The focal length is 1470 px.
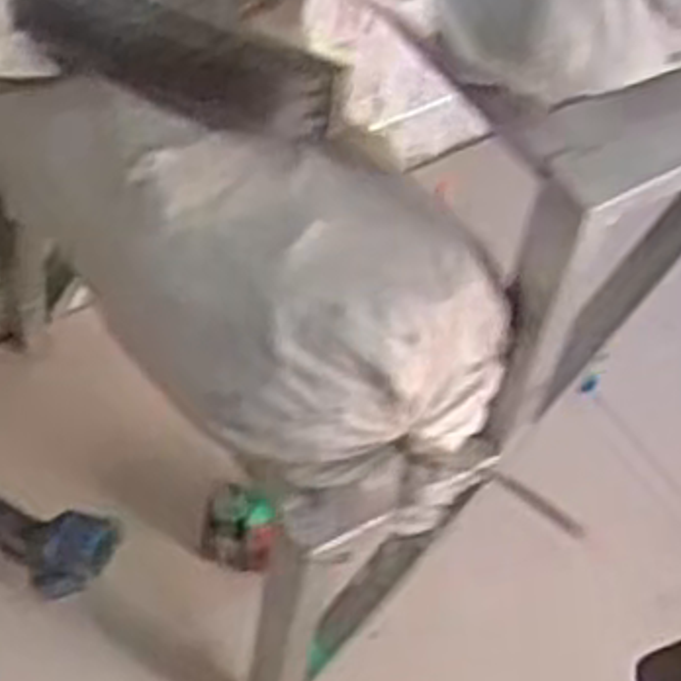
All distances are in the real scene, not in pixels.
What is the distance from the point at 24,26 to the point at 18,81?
4.4 centimetres

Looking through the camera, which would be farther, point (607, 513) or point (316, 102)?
point (607, 513)

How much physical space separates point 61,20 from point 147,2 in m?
0.08

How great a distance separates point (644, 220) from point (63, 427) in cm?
87.7

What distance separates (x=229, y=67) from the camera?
3.479 ft

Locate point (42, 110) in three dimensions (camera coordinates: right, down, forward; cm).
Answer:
(-23.9, -18.4, 116.6)

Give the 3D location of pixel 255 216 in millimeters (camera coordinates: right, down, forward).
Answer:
(-61, -89, 1047)

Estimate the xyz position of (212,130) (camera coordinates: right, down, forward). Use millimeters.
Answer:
(-94, -155, 1074)

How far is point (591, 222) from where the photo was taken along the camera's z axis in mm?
967

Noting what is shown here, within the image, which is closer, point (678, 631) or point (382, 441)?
point (382, 441)

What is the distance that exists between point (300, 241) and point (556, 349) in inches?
8.59

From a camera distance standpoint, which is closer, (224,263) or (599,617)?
(224,263)

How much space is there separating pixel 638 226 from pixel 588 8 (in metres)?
0.23

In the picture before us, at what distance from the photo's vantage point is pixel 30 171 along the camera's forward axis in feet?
4.05

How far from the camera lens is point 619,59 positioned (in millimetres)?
907

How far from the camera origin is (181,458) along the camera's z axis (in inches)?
70.53

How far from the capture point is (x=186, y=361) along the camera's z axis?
1.07 metres

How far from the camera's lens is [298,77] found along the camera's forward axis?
3.432ft

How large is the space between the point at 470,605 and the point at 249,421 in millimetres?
489

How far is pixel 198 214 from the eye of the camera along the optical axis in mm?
1061

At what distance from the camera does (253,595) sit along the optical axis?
1.47 metres
